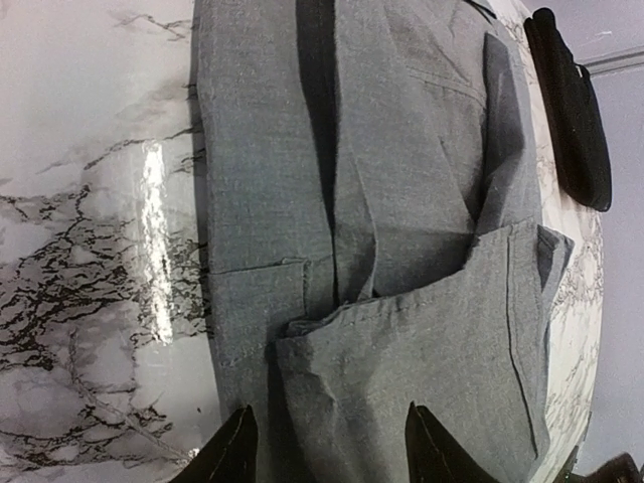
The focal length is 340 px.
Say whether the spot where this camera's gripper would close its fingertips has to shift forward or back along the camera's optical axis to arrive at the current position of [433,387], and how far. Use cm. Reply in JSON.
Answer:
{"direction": "forward", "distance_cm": 3.0}

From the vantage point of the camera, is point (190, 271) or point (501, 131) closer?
point (190, 271)

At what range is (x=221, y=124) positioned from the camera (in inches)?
3.74

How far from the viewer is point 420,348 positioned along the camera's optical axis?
116mm

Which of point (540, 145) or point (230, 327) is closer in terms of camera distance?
point (230, 327)

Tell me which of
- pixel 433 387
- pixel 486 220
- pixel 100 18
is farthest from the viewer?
pixel 486 220

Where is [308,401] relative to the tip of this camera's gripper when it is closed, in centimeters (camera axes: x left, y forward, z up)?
(0.7, 0.2, 0.7)

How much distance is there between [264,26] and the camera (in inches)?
4.07

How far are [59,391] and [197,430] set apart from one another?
1.83 inches

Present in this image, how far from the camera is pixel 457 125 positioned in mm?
162

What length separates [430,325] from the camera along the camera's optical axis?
4.62 inches

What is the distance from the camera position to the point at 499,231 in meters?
0.142

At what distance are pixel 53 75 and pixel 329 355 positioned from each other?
0.120 metres

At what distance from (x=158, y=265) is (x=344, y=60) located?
0.090m

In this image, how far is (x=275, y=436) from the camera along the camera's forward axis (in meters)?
0.103

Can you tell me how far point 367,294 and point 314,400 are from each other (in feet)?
0.126

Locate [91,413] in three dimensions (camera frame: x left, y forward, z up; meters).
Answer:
(0.071, 0.076, -0.049)

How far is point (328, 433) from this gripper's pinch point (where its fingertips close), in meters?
0.004

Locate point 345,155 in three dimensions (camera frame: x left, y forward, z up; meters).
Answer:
(-0.006, 0.107, 0.030)

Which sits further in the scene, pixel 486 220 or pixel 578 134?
pixel 578 134

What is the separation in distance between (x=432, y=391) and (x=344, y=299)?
0.177ft

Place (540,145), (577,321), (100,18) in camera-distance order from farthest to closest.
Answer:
(577,321), (540,145), (100,18)

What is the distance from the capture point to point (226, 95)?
9.6 centimetres

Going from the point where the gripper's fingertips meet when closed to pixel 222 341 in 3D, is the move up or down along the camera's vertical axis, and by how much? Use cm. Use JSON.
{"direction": "up", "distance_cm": 2.5}

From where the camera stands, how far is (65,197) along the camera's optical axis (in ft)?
0.248

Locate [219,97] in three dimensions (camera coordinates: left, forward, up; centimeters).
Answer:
(3.4, 9.4, 4.7)
